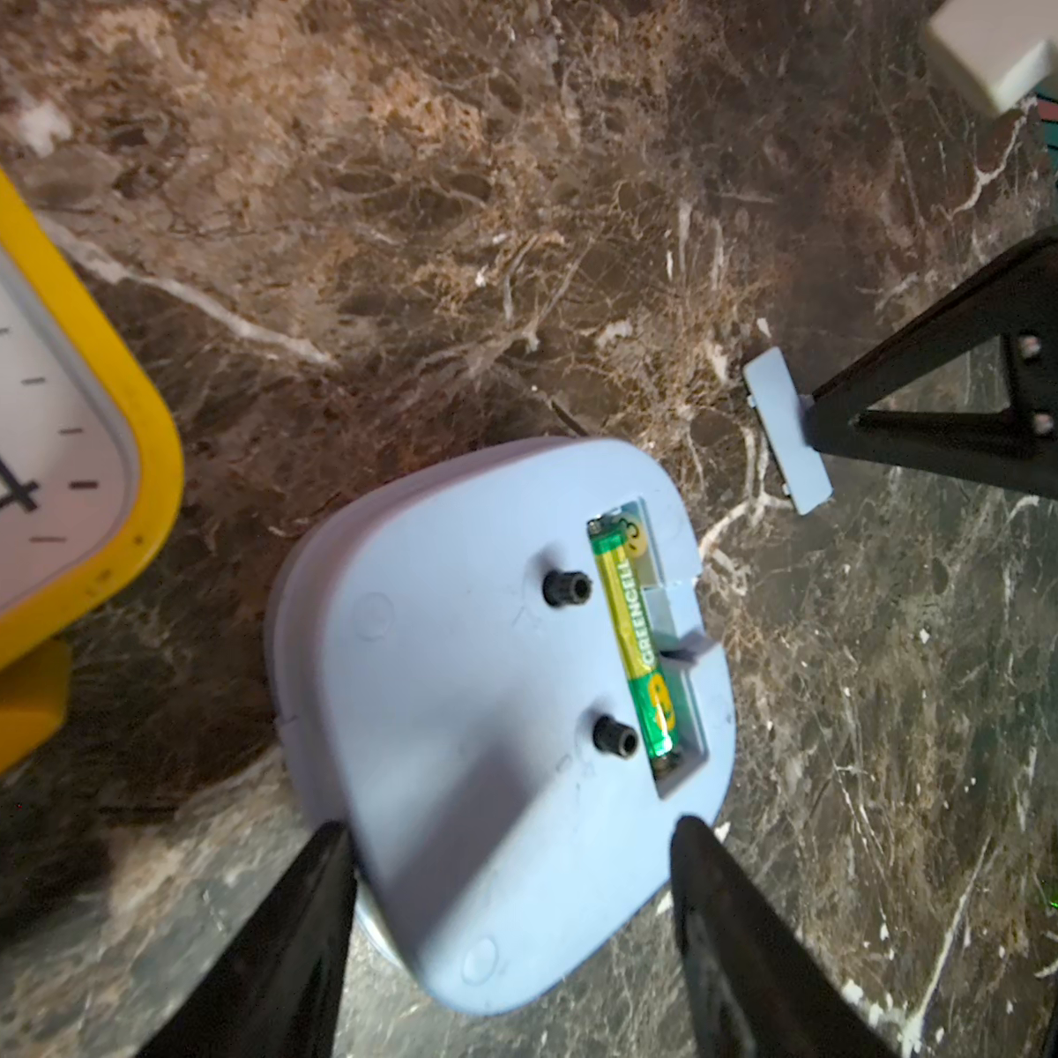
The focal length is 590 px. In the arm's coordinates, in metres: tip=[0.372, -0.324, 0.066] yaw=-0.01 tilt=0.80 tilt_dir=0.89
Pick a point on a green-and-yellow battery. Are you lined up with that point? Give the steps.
Green-and-yellow battery: at (649, 692)
Going straight down, the gripper lands at: (490, 837)
Gap right in the image ≈ 0.039 m
Gap up in the image ≈ 0.018 m
Image right, in the arm's axes = (cos(yaw), sin(yaw)) = (cos(-0.01), sin(-0.01)) = (1.000, -0.010)
Image up, in the arm's axes = (-sin(yaw), cos(yaw)) = (0.010, 1.000)
Move = gap right × image right + gap up × image up = 0.039 × (1.000, -0.010) + 0.018 × (0.010, 1.000) = (0.039, 0.018) m
New position = tip + move = (0.372, -0.324) + (0.039, 0.018) = (0.411, -0.306) m
Distance to move = √(0.039² + 0.018²) = 0.043 m
Lined up (within 0.02 m)? 0.043 ≥ 0.02, so no
